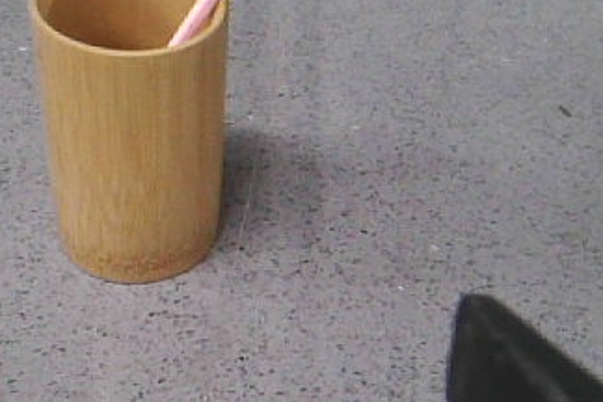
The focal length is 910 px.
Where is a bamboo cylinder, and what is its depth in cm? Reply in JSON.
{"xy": [131, 107], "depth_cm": 34.4}
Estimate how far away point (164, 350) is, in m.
0.39
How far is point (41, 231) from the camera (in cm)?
43.9
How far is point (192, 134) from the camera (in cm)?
36.6
